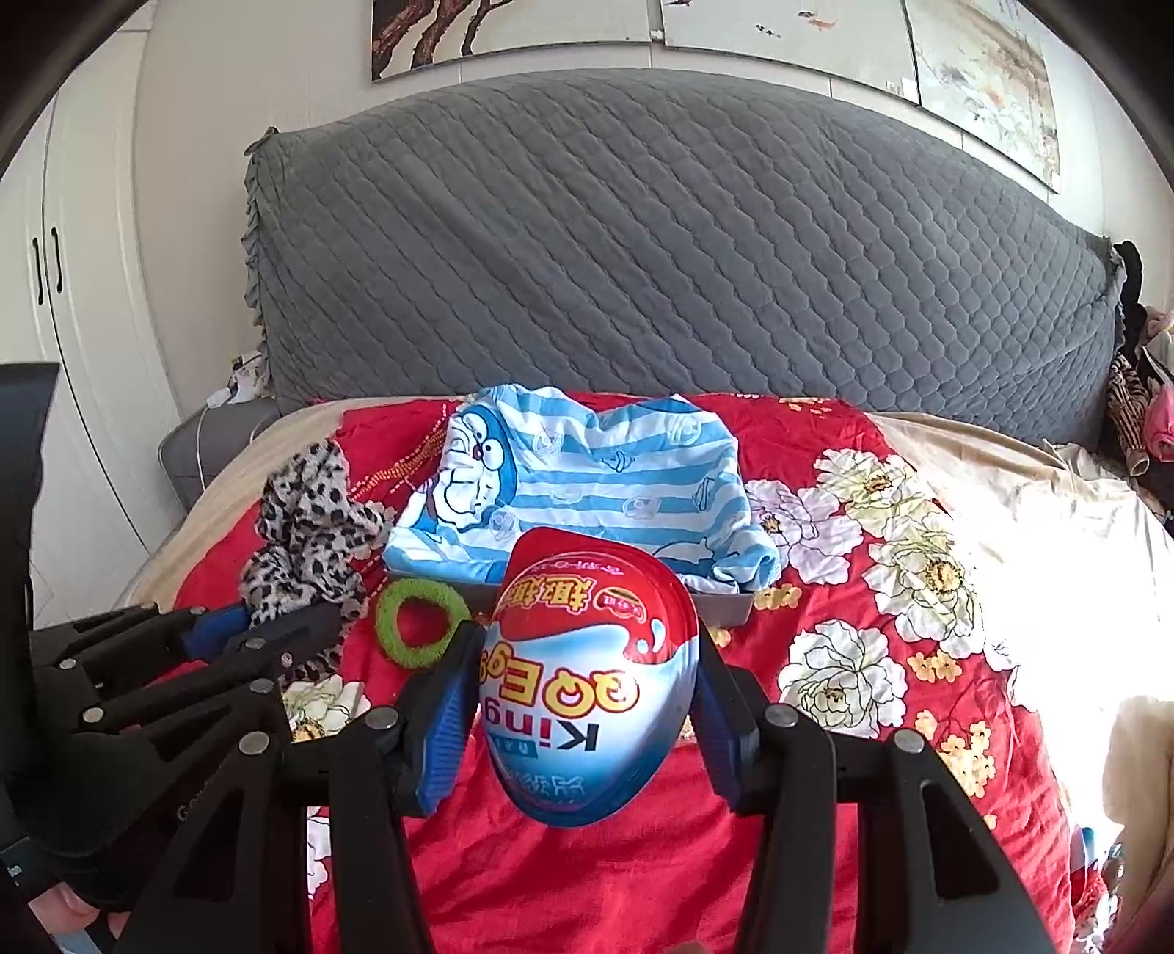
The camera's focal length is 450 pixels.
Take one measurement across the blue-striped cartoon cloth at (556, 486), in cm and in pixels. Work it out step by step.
Real span ~ 29.4 cm
Edge pixels: (428, 481), (744, 494)
Span in pixels = sqrt((744 - 428)**2 + (494 - 481)**2) = 316 px
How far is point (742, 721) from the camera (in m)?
0.07
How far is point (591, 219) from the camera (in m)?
0.59
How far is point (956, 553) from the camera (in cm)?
32.6
